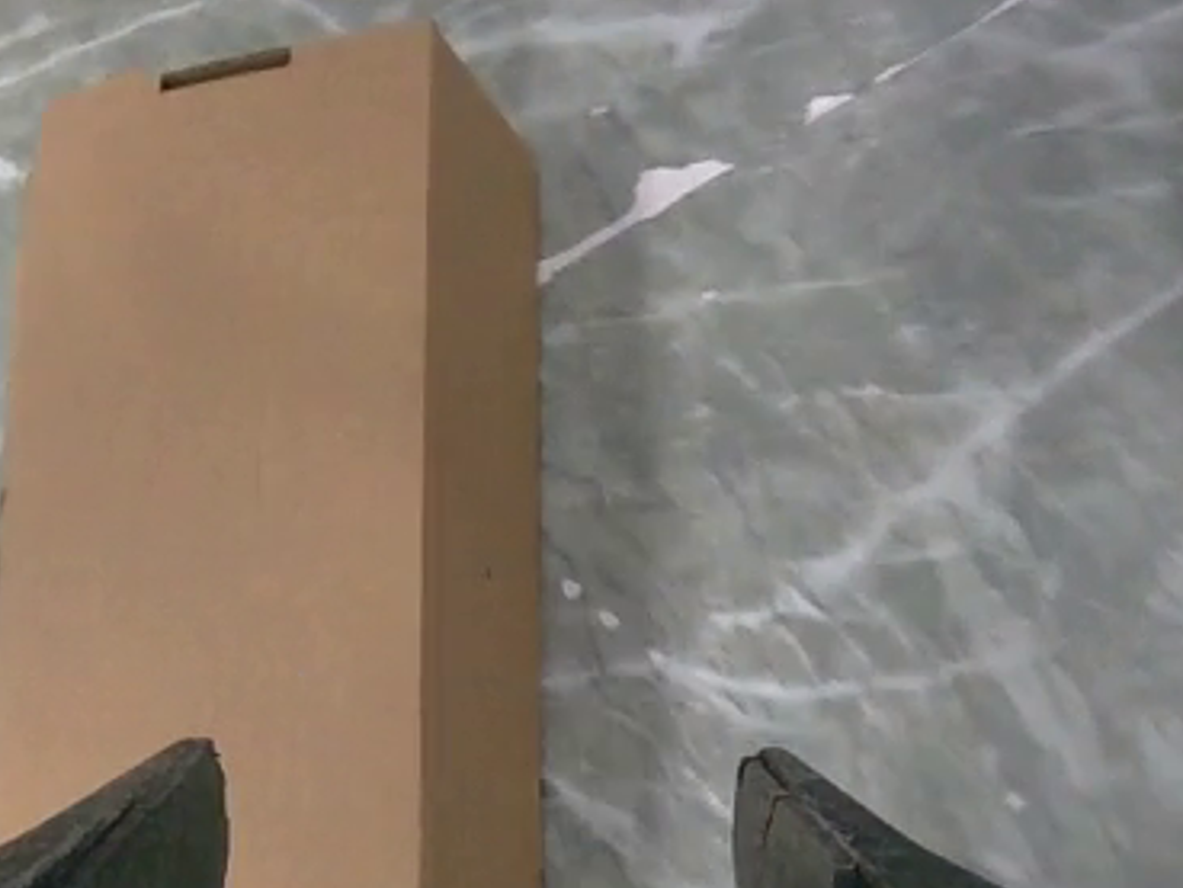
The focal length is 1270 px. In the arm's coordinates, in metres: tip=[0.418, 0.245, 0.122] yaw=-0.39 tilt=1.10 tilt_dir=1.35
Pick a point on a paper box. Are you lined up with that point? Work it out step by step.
Paper box: at (264, 466)
Where the gripper would land if it went straight down: (688, 798)
Gap right in the picture ≈ -0.068 m
Gap up in the picture ≈ 0.060 m
Picture right, in the arm's axes = (cos(yaw), sin(yaw)) = (cos(-0.39), sin(-0.39)) = (0.925, -0.380)
Picture up, in the arm's axes = (-sin(yaw), cos(yaw)) = (0.380, 0.925)
Move = gap right × picture right + gap up × picture up = -0.068 × (0.925, -0.380) + 0.060 × (0.380, 0.925) = (-0.040, 0.081) m
Goal = tip + move = (0.418, 0.245) + (-0.040, 0.081) = (0.378, 0.326) m
Distance to move = √((-0.040)² + 0.081²) = 0.090 m
Lined up (within 0.02 m)? 0.090 ≥ 0.02, so no
